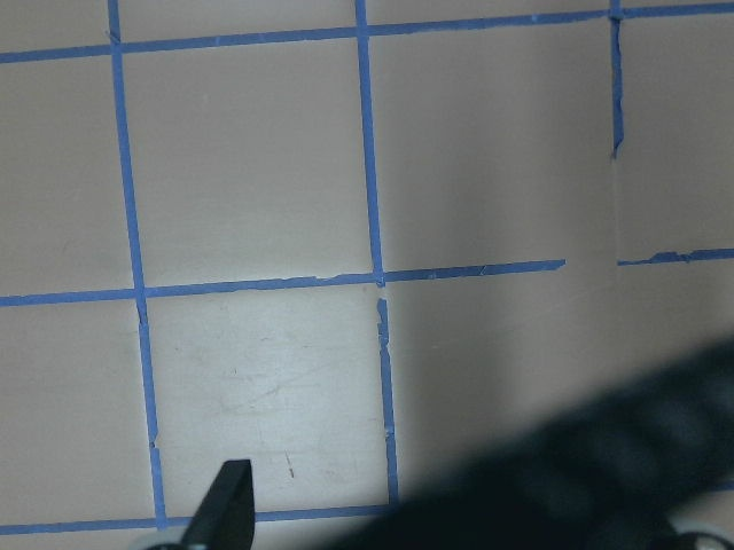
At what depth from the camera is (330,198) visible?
524mm

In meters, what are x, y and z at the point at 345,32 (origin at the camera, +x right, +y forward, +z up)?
(-0.025, 0.513, 0.234)

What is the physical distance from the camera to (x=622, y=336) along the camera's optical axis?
0.534 meters

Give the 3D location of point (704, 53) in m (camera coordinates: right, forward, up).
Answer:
(0.324, 0.514, 0.216)

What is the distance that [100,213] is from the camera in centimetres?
52.4

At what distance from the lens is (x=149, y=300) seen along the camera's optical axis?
1.742 feet

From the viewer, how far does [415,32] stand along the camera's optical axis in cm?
51.3

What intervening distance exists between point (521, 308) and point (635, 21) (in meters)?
0.300

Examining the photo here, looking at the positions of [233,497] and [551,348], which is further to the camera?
[551,348]

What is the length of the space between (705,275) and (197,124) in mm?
526

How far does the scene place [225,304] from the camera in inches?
20.90

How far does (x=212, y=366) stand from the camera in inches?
21.08

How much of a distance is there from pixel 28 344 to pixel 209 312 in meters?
0.187

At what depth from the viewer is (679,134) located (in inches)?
20.47

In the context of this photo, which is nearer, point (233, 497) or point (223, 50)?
point (233, 497)

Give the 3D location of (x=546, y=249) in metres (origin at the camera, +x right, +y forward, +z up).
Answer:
(0.173, 0.528, 0.025)

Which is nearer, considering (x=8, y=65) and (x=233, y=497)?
(x=233, y=497)

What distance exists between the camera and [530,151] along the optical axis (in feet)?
1.710

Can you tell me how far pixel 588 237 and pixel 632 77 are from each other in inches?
6.34

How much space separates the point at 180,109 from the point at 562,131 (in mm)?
374

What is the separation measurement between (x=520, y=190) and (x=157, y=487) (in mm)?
475
